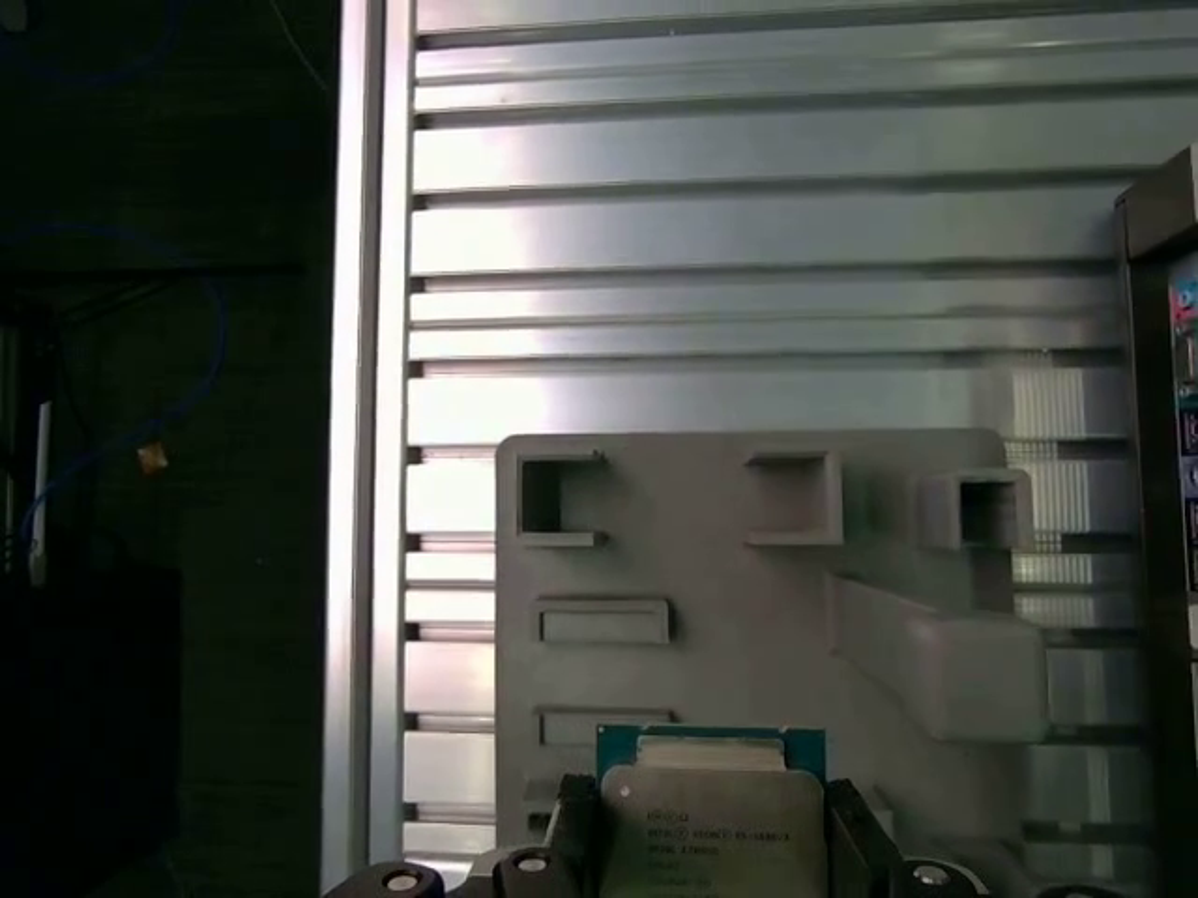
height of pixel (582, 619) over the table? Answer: Relative to the table, the height of pixel (582, 619) is 0.018m.
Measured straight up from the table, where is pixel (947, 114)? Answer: Pixel (947, 114) is 0.000m above the table.
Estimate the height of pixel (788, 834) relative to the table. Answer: Relative to the table, the height of pixel (788, 834) is 0.198m.
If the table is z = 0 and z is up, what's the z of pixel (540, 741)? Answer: Pixel (540, 741) is 0.018m above the table.
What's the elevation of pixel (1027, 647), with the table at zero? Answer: Pixel (1027, 647) is 0.145m above the table.
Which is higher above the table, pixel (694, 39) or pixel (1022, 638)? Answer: The one that's higher is pixel (1022, 638).
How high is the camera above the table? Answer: The lens's height over the table is 0.327m.
